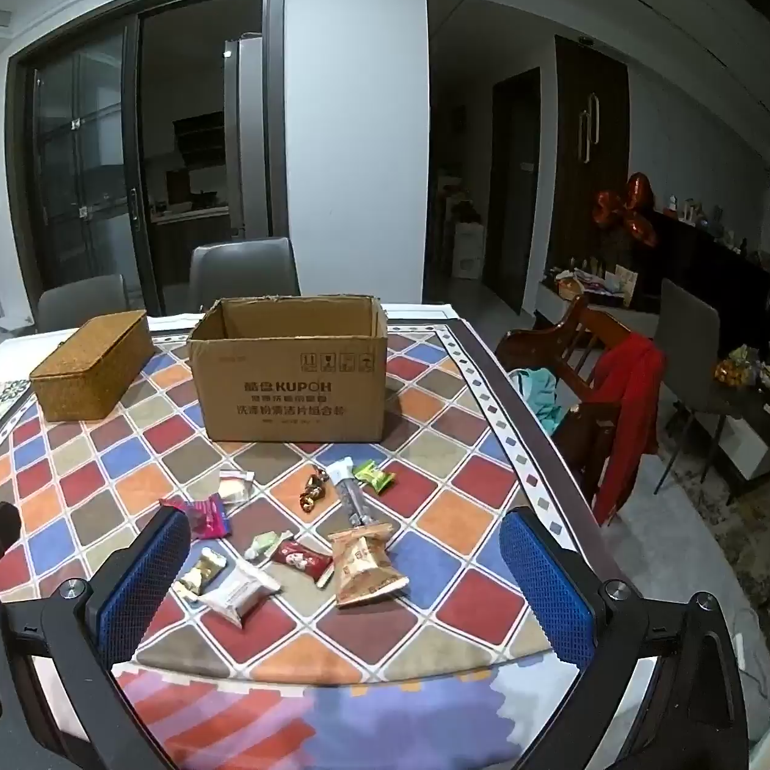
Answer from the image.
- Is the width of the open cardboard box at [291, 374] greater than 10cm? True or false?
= true
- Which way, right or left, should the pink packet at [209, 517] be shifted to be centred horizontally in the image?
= right
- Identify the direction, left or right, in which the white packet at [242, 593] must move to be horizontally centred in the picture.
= right
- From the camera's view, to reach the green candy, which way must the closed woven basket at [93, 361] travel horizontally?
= right
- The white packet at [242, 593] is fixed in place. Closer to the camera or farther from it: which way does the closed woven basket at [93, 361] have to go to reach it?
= closer
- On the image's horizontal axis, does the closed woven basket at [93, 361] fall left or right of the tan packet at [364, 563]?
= left
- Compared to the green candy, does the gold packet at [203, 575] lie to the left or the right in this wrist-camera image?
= left
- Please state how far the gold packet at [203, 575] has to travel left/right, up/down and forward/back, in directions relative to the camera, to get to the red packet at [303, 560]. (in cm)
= right: 9.8; up: 2.1; forward: 1.0
